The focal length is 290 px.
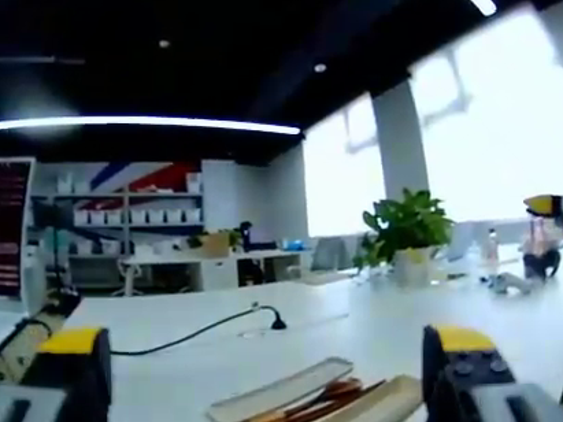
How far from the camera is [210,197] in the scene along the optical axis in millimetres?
5208

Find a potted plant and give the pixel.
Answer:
[408,229]

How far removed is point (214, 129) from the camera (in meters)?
4.844

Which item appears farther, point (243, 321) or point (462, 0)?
point (462, 0)

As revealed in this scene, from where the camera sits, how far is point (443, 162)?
2.517 m

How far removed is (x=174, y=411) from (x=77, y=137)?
5.378 m

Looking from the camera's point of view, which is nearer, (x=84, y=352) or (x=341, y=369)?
(x=84, y=352)

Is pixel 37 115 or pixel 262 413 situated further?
pixel 37 115

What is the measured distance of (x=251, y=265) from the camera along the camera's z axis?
4039mm

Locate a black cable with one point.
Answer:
[199,332]

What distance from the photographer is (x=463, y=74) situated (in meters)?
2.152

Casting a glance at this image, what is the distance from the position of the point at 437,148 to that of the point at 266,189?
147.97 inches

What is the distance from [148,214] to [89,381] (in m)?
5.072

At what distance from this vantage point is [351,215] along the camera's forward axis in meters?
3.806

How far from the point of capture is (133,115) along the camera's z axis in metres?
3.299

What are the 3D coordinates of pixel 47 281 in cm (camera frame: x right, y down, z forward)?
(-338.8, 106.3, 304.5)

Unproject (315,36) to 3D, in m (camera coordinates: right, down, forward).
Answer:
(0.365, -1.754, 2.495)

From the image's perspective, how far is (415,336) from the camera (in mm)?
492

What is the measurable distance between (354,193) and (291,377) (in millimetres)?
3541
